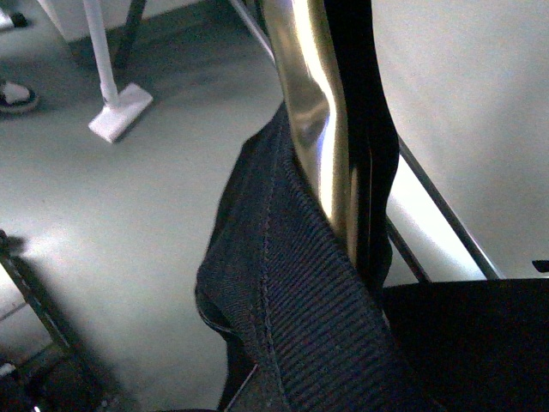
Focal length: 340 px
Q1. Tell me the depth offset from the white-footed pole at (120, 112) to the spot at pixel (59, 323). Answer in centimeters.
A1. About -22.7 cm

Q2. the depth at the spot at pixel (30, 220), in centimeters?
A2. About 102.6 cm

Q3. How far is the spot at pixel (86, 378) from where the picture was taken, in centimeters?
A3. About 91.8 cm

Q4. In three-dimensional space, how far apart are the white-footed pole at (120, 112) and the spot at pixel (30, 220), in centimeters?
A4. About 45.4 cm

